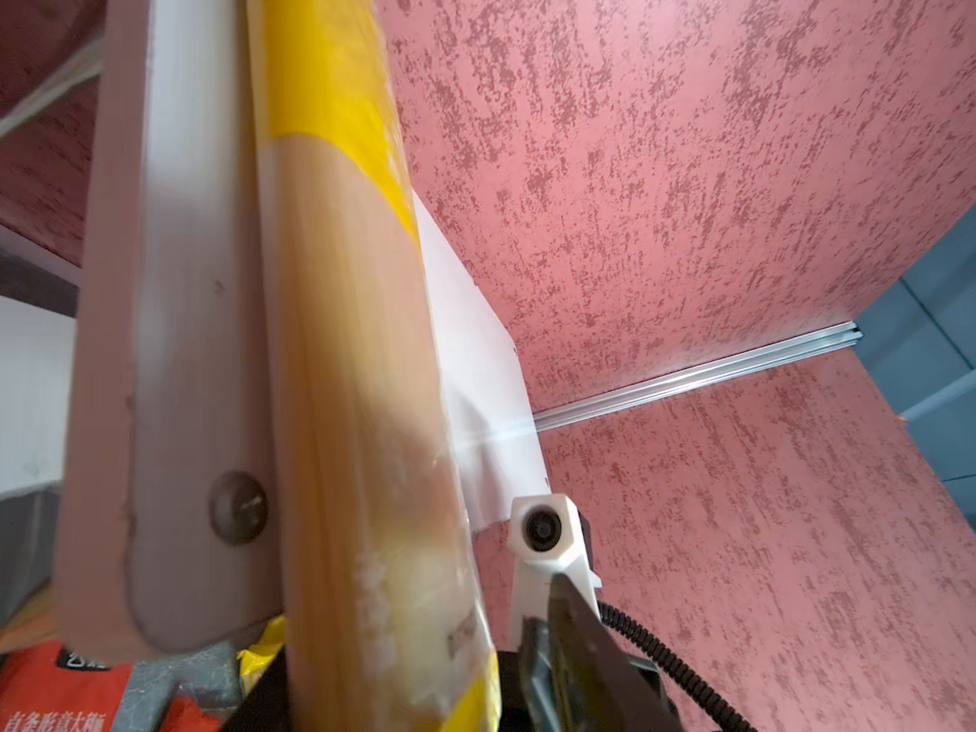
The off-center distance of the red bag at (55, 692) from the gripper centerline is 11in to the left.
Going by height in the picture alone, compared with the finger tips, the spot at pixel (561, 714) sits lower.
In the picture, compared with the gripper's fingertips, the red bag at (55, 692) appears lower.
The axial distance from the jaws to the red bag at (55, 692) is 4in.
